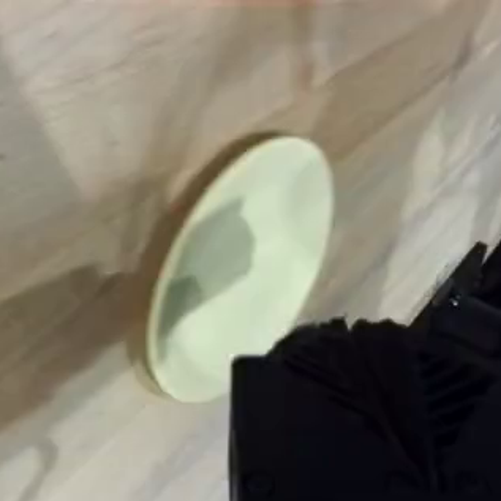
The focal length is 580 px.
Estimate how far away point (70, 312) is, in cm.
17.5
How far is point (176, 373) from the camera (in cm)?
23.1
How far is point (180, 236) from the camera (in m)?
0.197
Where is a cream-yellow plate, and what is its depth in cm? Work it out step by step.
Location: (241, 271)
Opposite edges: (176, 399), (304, 141)
Span in pixels = sqrt((304 - 176)**2 + (399 - 141)**2) = 288 px
Physical span ~ 11.5 cm
Depth = focal length * physical span / span in pixels = 580 * 11.5 / 288 = 23.2 cm
